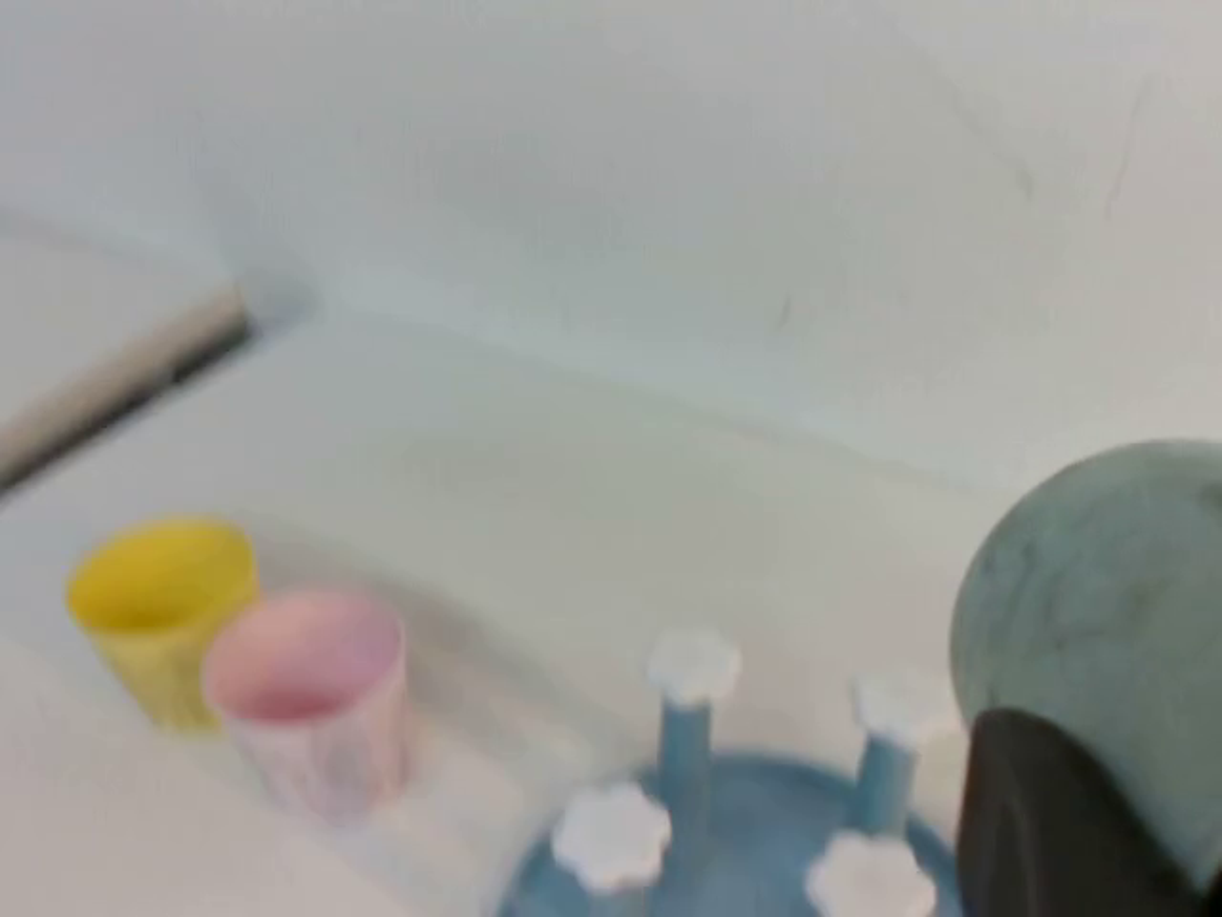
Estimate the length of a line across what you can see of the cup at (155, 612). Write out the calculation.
Physical size ≈ 7.7 cm
Opposite edges: (130, 692), (185, 518)
Size in the image = √((185 − 130)² + (692 − 518)²) = 182 px
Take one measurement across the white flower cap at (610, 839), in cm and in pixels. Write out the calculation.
Physical size ≈ 3.2 cm
Opposite edges: (552, 850), (670, 828)
Size in the image = √((670 − 552)² + (850 − 828)²) = 120 px
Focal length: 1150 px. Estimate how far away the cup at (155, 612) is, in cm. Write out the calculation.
Distance = focal length × physical size ÷ size in the image = 1150 × 7.7 ÷ 182 = 48.7 cm
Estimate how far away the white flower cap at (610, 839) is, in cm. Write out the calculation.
Distance = focal length × physical size ÷ size in the image = 1150 × 3.2 ÷ 120 = 30.7 cm
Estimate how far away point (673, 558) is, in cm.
60.4
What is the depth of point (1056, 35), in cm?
48.2
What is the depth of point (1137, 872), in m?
0.085
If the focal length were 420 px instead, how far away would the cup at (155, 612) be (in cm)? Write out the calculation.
Distance = focal length × physical size ÷ size in the image = 420 × 7.7 ÷ 182 = 17.8 cm
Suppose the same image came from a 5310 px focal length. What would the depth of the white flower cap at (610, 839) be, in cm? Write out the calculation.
Distance = focal length × physical size ÷ size in the image = 5310 × 3.2 ÷ 120 = 141.6 cm
